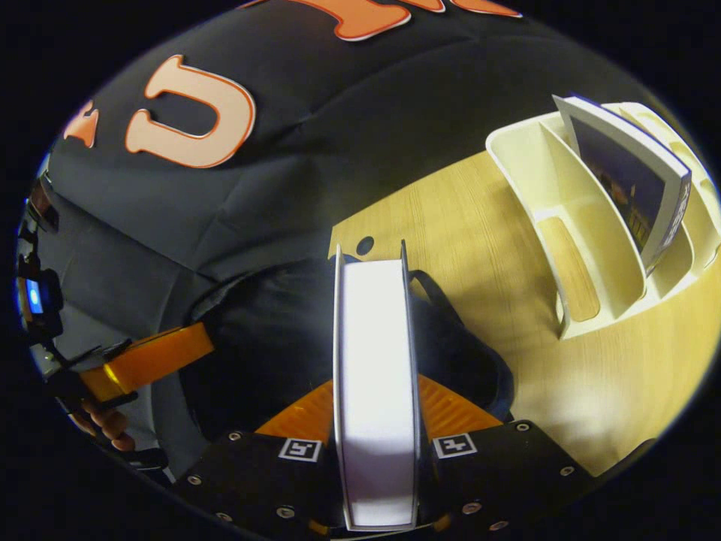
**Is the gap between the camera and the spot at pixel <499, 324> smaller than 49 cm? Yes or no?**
yes

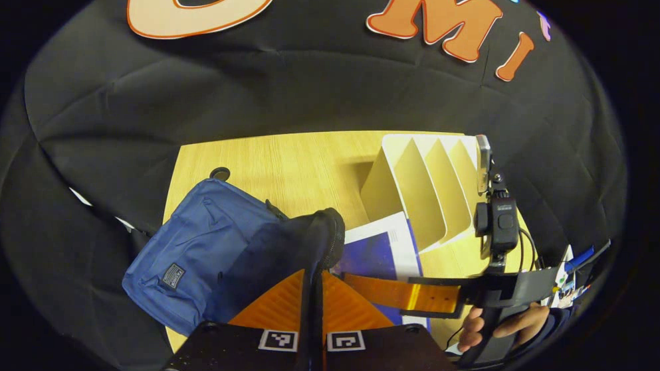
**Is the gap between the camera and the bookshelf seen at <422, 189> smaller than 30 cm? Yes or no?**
no

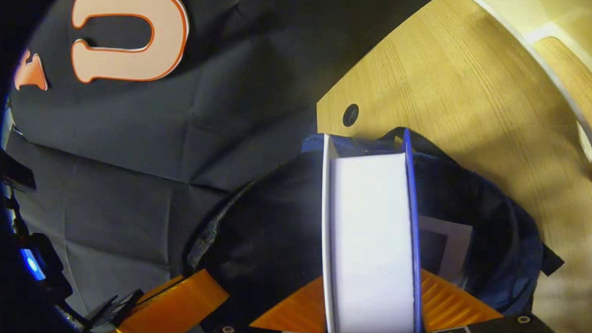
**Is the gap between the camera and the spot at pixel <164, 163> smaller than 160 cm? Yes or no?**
yes

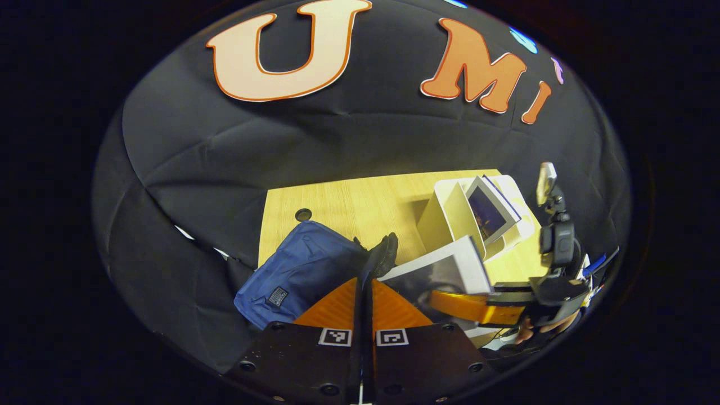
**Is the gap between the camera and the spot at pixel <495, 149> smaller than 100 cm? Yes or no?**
yes

